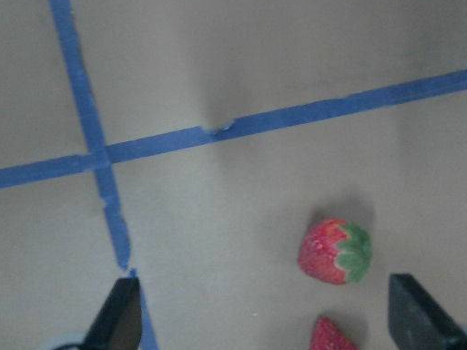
* **TCP approach distance the strawberry at [334, 256] (centimeters):** 3
* **the strawberry at [334, 256] side relative to gripper (left/right):** right
